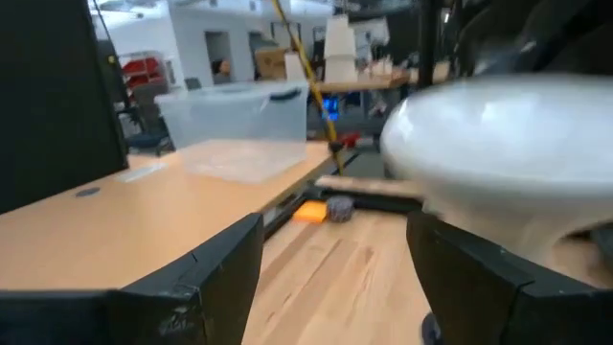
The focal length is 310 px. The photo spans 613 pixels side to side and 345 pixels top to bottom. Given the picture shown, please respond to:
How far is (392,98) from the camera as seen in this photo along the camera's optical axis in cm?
272.8

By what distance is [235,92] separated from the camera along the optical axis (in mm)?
1106

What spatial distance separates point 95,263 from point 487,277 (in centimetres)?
74.4

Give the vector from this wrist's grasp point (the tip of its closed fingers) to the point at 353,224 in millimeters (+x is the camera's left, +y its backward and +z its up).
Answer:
(-90, -583, -91)

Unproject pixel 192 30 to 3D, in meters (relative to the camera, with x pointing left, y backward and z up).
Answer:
(2.099, -5.527, 2.608)

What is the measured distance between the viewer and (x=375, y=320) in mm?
440

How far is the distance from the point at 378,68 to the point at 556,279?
2.83 meters

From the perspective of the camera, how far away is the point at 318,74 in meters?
2.73

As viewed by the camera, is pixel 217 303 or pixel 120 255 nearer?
pixel 217 303

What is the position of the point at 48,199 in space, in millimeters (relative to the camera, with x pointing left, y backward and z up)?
(844, -993, -79)

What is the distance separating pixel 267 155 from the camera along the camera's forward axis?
3.205 ft

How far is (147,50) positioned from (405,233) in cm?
611.6

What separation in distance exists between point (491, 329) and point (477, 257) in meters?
0.01

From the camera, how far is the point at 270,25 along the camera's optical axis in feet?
18.95

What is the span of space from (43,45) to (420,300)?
1.23m

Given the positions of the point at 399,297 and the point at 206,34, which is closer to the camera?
the point at 399,297

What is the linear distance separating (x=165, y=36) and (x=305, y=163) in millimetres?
5570

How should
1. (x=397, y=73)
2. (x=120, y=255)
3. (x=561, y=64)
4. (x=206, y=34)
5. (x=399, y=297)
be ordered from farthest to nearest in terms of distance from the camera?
(x=206, y=34) → (x=397, y=73) → (x=120, y=255) → (x=399, y=297) → (x=561, y=64)

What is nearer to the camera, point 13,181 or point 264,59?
point 13,181

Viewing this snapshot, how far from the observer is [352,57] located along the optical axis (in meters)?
2.56

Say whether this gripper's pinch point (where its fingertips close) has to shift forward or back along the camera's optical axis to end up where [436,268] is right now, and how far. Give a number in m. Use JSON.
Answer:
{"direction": "back", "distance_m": 0.023}

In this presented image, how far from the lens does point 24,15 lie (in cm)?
88.0

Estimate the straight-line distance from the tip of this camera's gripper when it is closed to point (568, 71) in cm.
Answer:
16.3

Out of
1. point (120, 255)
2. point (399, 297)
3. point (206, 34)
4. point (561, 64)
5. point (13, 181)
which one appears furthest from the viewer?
point (206, 34)

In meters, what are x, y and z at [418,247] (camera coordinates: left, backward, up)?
(-0.034, -0.097, -0.023)

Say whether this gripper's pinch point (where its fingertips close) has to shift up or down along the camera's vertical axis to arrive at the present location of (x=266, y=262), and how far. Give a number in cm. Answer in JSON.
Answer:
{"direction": "down", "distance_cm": 14.7}

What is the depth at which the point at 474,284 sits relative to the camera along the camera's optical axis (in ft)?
0.23
